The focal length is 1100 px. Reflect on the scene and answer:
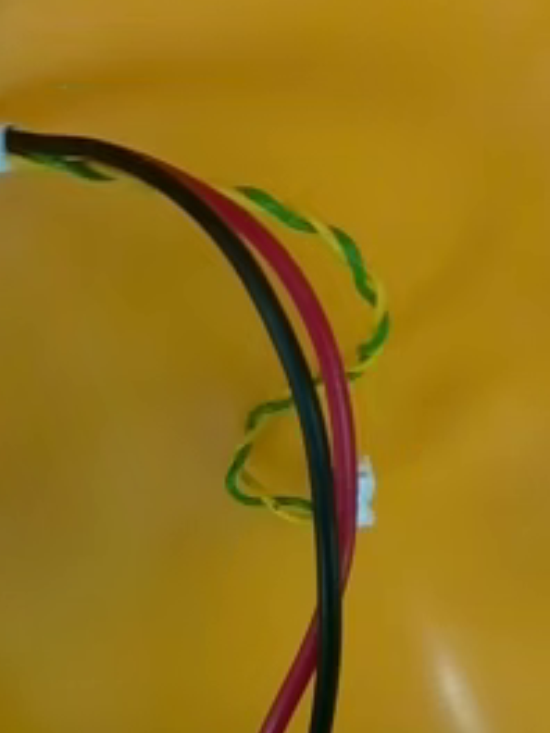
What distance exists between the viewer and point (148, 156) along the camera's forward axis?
0.119 meters

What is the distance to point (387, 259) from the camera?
0.122 metres

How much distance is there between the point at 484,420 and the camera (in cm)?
13.0

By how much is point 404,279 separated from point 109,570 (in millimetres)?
57

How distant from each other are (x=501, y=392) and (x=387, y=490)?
0.062ft

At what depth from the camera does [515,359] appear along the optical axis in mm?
126

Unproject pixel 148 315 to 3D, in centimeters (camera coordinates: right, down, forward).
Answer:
(-1.5, -0.6, 12.8)

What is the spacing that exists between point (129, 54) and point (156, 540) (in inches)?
2.44

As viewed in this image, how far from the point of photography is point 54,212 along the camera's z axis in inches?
4.85

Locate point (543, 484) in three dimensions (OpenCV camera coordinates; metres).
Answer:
(0.032, 0.014, 0.133)

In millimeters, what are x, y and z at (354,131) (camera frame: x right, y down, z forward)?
(8, -25, 116)

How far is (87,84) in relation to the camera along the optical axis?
11.6 centimetres

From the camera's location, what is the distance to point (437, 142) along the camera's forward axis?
115mm

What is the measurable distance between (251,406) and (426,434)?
2.1 cm

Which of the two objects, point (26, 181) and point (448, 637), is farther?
point (448, 637)

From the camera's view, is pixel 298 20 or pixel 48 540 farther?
pixel 48 540

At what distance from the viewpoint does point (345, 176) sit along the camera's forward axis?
0.387 ft

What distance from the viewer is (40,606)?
150 mm

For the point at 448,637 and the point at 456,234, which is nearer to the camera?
the point at 456,234

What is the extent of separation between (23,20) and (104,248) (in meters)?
0.026
